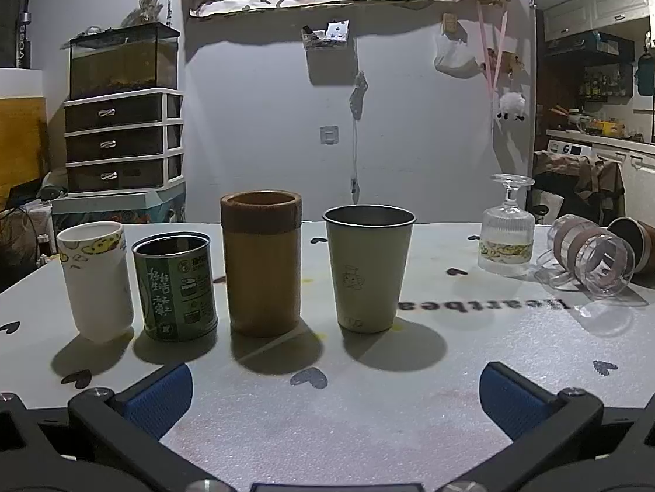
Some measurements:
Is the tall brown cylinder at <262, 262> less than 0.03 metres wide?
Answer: Nope
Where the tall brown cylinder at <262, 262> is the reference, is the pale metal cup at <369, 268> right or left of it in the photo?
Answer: right
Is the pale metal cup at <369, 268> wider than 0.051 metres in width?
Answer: Yep
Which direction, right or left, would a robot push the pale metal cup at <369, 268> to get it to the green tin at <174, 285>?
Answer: left
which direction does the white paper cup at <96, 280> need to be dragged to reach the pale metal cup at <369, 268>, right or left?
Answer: right
